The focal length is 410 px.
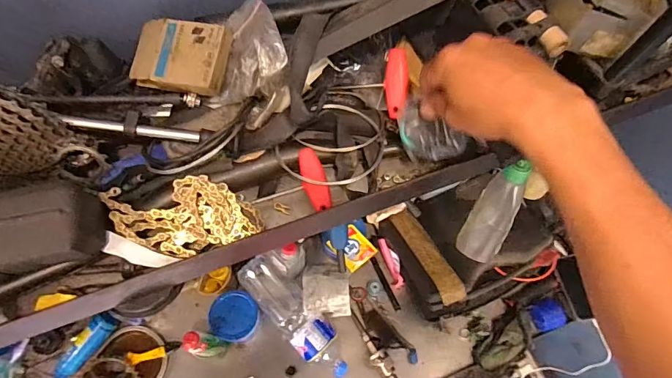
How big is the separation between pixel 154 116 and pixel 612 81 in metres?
0.498

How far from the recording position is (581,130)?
0.283 metres

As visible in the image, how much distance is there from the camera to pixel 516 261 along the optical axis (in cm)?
90.9

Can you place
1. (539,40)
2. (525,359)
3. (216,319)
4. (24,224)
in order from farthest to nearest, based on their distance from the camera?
(525,359), (216,319), (539,40), (24,224)

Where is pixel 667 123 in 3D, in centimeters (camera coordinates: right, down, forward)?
(55.3, -10.9, 69.0)

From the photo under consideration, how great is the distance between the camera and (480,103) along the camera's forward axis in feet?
1.051

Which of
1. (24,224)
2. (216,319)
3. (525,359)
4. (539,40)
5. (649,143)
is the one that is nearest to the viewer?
(24,224)

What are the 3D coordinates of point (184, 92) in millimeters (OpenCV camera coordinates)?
(-154, -97, 418)

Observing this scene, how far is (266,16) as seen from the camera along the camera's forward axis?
0.418 m

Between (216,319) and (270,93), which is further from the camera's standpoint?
(216,319)

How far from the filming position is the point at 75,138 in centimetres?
39.5

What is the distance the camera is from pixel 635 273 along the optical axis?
262mm

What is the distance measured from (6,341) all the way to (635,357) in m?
0.495

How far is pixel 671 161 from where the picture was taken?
2.306 ft

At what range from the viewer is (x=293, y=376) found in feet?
2.949

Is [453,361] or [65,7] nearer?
[65,7]

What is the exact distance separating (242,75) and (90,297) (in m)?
0.254

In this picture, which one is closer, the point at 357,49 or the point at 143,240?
the point at 143,240

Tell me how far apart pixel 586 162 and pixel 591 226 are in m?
0.043

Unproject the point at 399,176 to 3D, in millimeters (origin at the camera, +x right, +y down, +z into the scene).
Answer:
(72, -14, 468)

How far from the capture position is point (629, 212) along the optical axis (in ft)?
0.887

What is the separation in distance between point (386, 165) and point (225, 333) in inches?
23.34

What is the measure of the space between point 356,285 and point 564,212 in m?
0.751
